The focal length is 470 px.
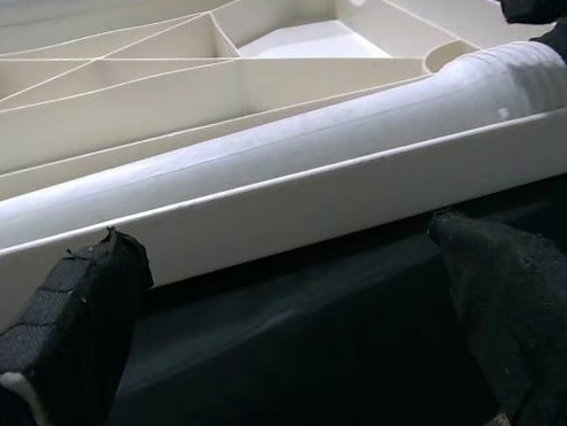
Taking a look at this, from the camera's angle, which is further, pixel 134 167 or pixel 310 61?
pixel 310 61

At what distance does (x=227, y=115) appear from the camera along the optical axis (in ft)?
0.853

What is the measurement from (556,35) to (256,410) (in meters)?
0.186

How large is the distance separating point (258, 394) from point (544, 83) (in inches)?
6.18

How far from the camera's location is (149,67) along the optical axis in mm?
272

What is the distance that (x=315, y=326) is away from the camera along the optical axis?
16.7 cm

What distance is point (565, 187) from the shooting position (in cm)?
19.3

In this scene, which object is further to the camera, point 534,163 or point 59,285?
point 534,163

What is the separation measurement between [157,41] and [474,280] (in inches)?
11.00

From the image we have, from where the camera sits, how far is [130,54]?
0.296 m

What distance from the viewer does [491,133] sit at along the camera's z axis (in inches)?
6.54

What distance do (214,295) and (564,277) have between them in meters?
0.122

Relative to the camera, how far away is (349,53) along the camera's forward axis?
0.327 metres

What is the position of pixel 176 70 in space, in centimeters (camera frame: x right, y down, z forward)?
(-6.2, -8.3, 27.1)

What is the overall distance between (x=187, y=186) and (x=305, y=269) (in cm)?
5.4

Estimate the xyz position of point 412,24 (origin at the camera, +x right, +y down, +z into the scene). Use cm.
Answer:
(8.2, -11.9, 29.8)

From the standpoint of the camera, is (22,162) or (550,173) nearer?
(550,173)

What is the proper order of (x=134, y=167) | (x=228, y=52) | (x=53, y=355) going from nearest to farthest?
1. (x=53, y=355)
2. (x=134, y=167)
3. (x=228, y=52)

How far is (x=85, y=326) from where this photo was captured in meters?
0.074

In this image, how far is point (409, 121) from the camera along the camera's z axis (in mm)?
176

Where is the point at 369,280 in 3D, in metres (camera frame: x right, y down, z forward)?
(0.031, 0.024, 0.173)

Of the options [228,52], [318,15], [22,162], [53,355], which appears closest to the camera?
[53,355]
